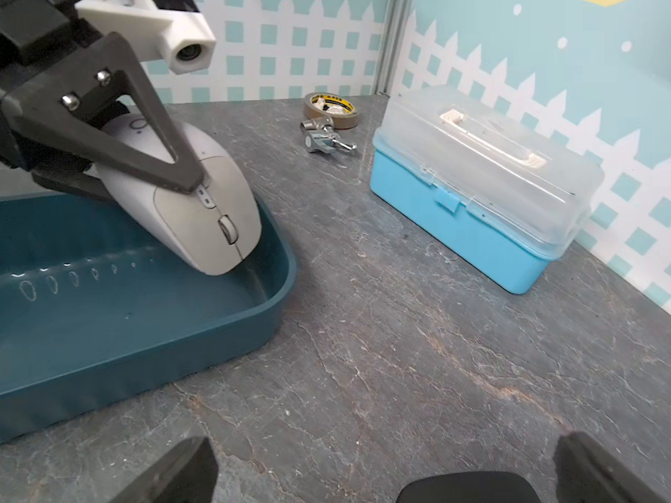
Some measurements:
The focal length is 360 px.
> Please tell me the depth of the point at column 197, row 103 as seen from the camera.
61.7 centimetres.
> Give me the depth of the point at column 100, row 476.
24.1 centimetres.
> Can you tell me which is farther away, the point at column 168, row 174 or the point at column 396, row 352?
The point at column 396, row 352.
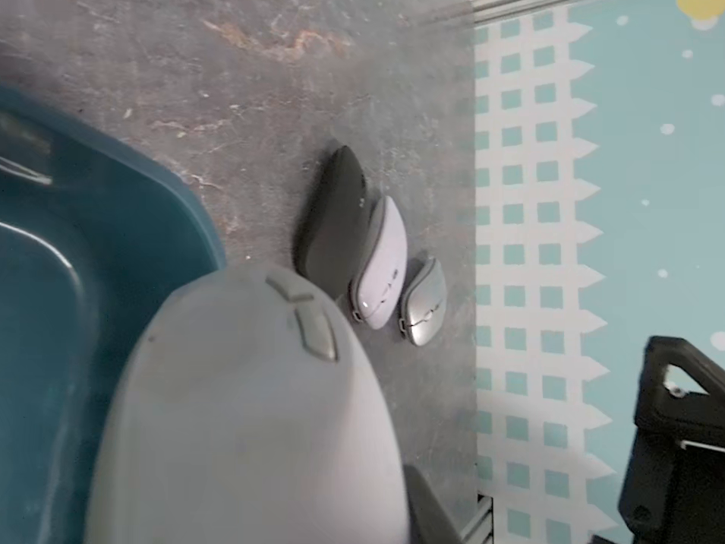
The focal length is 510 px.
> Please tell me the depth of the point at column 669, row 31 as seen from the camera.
80.1 centimetres.
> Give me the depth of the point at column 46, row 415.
17.0 centimetres.
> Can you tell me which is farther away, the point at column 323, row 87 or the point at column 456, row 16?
The point at column 456, row 16.
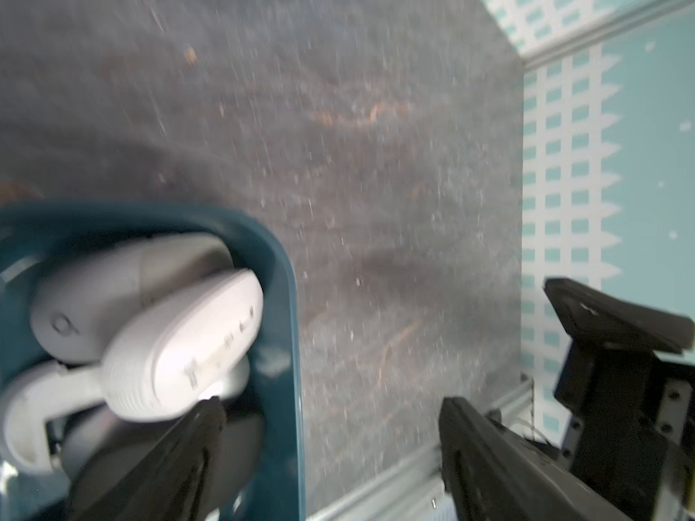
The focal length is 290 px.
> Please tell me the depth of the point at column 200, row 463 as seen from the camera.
8.5 centimetres.
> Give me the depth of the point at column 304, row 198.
27.6 centimetres.
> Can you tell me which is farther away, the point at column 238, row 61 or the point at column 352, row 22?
The point at column 352, row 22.
